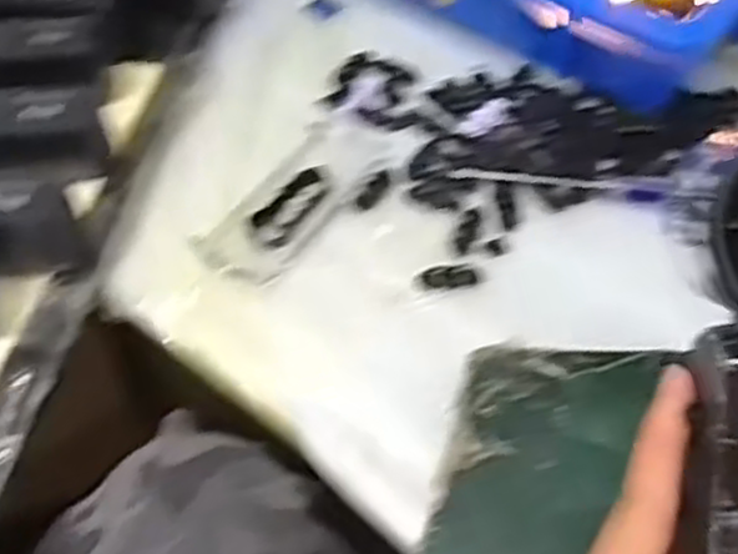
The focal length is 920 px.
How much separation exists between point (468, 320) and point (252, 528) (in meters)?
0.13

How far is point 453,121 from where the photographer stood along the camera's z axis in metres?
0.49

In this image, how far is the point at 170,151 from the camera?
497mm

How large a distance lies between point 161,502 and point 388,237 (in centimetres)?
16.1

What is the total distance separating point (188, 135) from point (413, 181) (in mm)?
129

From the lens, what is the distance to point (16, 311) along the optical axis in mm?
438

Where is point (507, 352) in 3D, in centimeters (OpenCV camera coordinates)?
(5.9, 3.1, 38.6)

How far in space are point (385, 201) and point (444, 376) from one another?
10.2 centimetres

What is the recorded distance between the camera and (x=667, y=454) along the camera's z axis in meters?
0.26

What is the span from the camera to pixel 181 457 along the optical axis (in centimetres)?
41.3

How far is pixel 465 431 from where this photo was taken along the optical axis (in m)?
0.37

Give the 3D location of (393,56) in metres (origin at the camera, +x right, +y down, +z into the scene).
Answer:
(0.015, -0.130, 0.531)

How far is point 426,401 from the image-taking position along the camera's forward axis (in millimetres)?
403

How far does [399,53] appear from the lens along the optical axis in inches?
20.98

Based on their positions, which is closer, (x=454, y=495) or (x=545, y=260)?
(x=454, y=495)

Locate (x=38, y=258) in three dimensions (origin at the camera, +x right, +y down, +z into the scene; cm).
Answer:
(-15.7, -1.0, 44.5)

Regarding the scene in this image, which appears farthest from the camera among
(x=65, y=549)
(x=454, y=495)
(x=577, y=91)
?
(x=577, y=91)

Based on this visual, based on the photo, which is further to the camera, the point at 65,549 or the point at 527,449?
the point at 65,549

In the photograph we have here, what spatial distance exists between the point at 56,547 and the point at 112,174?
7.32 inches

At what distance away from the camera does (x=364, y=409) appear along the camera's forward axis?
1.328 feet

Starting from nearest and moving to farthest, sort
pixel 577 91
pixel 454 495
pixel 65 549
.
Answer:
1. pixel 454 495
2. pixel 65 549
3. pixel 577 91

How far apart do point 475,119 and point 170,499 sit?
0.815ft
